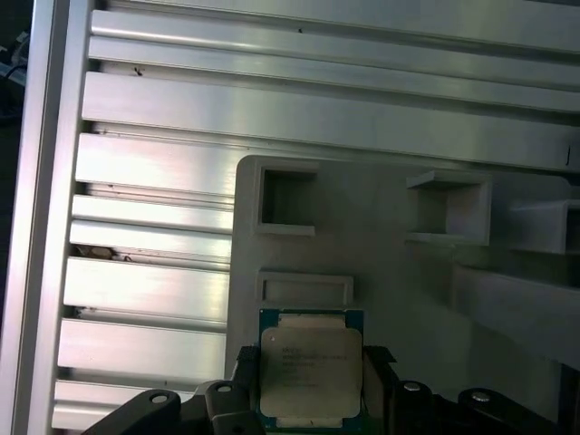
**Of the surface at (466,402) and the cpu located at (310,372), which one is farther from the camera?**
The cpu located at (310,372) is deeper.

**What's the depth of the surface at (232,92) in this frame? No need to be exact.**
23 cm.

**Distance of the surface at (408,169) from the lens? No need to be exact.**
Somewhere near 23 cm.

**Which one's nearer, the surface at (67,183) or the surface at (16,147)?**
Going with the surface at (67,183).

